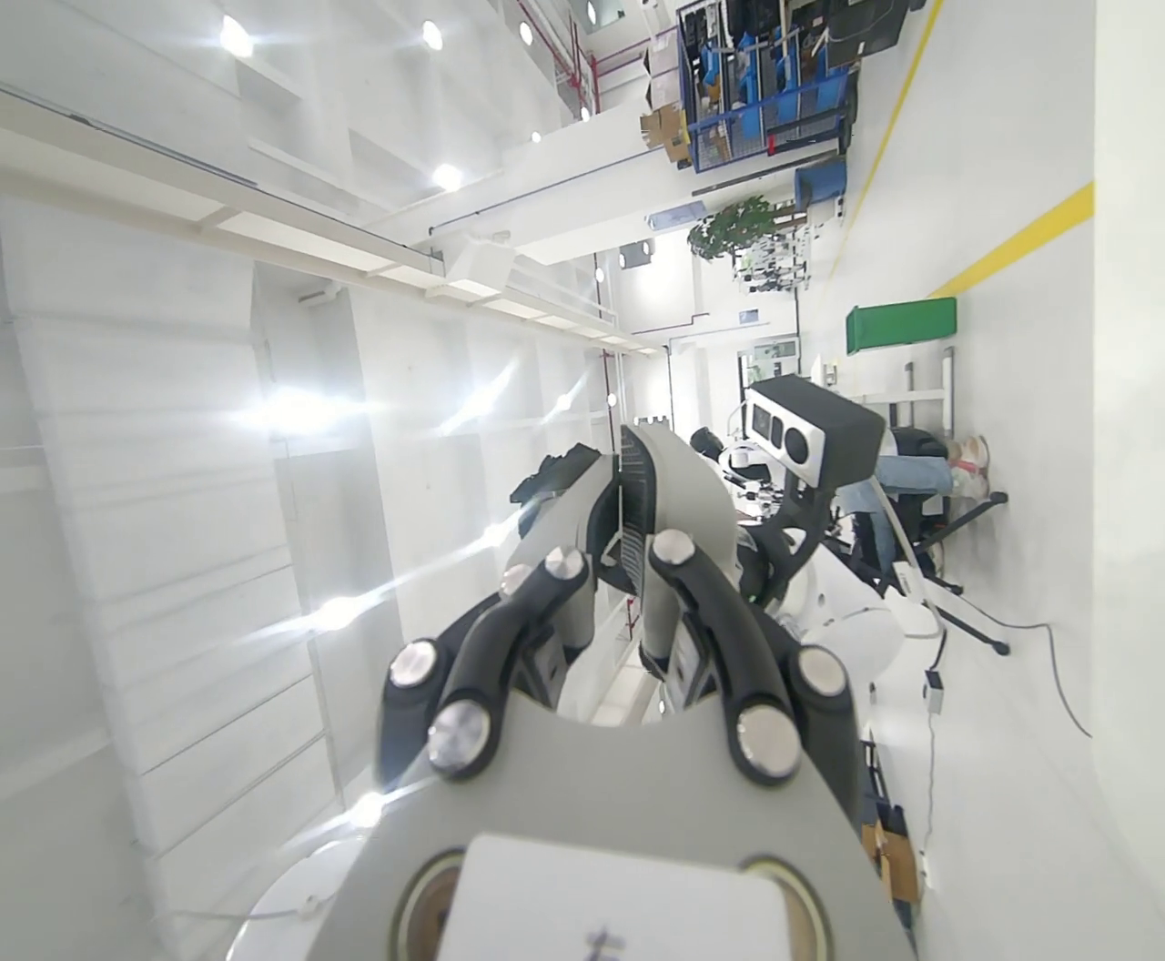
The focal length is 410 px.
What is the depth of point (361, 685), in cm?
462.1
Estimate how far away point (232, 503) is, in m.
3.837
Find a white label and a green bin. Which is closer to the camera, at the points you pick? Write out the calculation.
White label: at (528, 899), depth ≈ 4.5 cm
Green bin: at (916, 321), depth ≈ 207.5 cm
Compare the depths: 4.5 < 207.5
Closer: white label
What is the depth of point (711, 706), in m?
0.063
